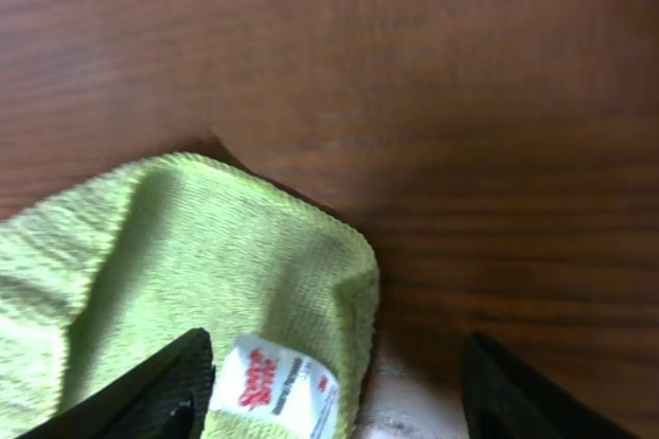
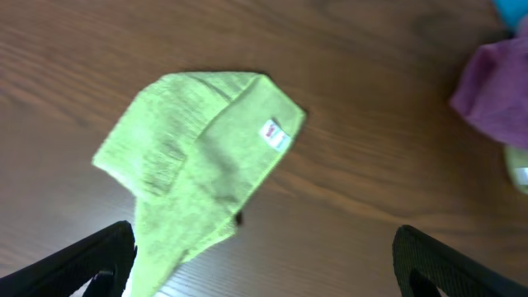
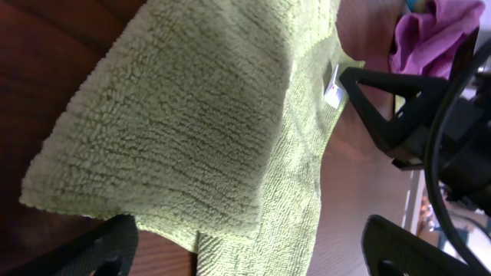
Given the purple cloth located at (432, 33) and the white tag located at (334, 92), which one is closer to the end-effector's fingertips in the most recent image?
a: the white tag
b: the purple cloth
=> a: the white tag
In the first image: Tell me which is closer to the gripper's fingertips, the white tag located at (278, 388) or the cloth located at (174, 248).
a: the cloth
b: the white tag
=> b: the white tag
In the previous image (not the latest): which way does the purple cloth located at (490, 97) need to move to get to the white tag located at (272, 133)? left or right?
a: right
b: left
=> b: left
